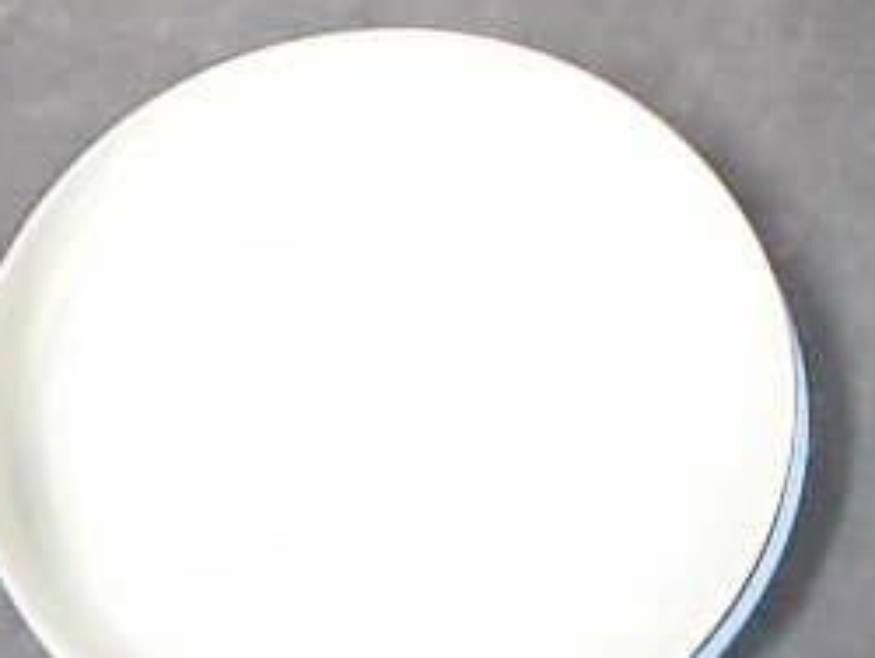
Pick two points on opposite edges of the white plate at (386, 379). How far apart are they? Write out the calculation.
Physical span ≈ 20.1 cm
Edges: (16, 605), (755, 235)
Span in the image = sqrt((755 - 16)^2 + (605 - 235)^2) = 826 px
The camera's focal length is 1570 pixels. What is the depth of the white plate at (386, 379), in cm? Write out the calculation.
Depth = focal length * physical span / span in the image = 1570 * 20.1 / 826 = 38.2 cm
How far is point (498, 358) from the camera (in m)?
0.41
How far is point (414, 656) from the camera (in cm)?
37.7
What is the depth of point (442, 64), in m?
0.44
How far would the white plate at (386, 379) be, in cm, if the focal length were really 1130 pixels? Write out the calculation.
Depth = focal length * physical span / span in the image = 1130 * 20.1 / 826 = 27.5 cm
